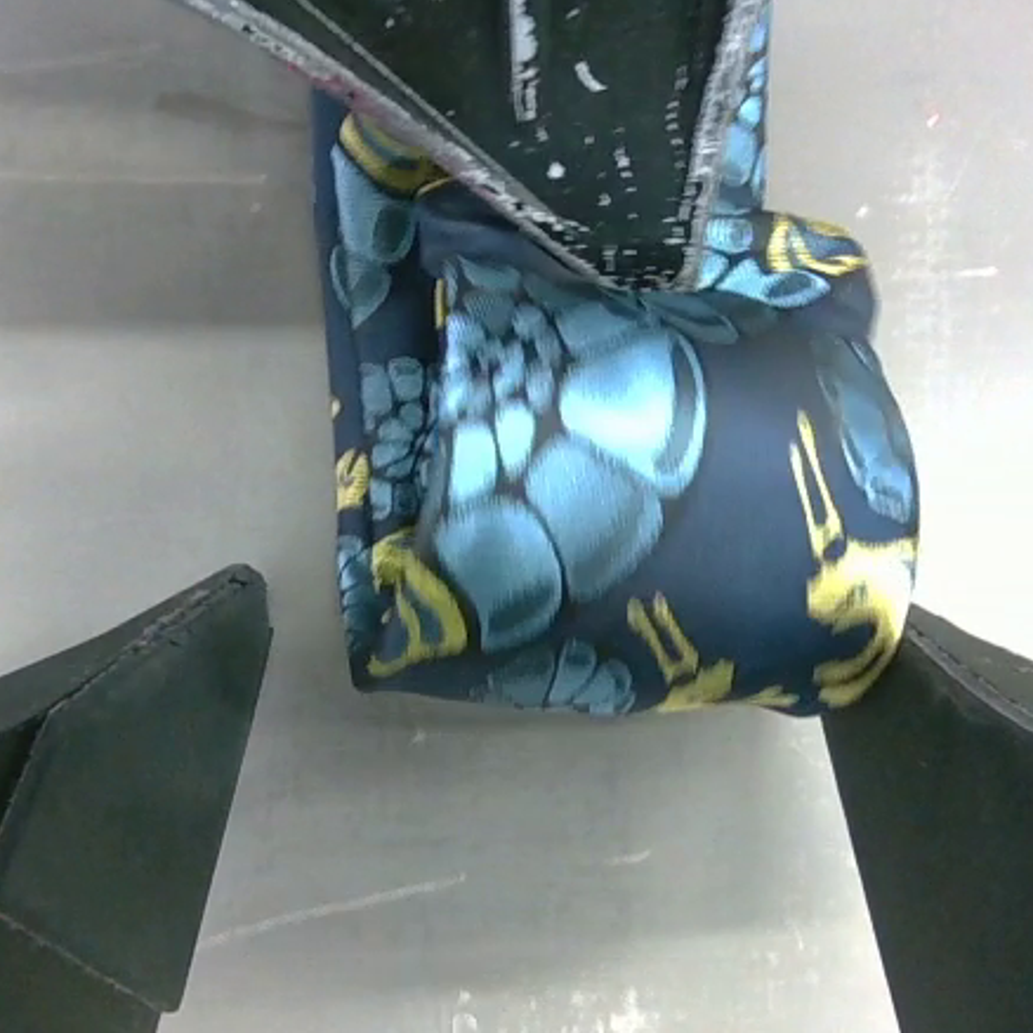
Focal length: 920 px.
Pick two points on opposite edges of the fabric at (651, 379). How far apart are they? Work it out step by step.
Physical span ≈ 8.0 cm
Edges: (332, 399), (878, 366)
Span in pixels = sqrt((878 - 332)^2 + (399 - 366)^2) = 547 px
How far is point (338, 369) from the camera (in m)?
0.144
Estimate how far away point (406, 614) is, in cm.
10.7
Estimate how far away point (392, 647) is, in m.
0.109
